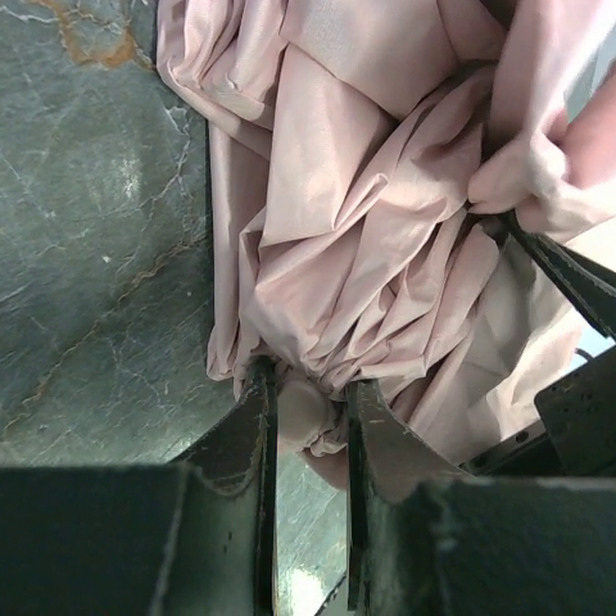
<question>remaining TCP advance to the pink fabric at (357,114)?</question>
<answer>Moving straight along its axis, the tool tip reaches the level of the pink fabric after 0.043m.</answer>
<question>Looking at this frame, should the TCP go left to align with the pink fabric? True or false?</question>
<answer>False.</answer>
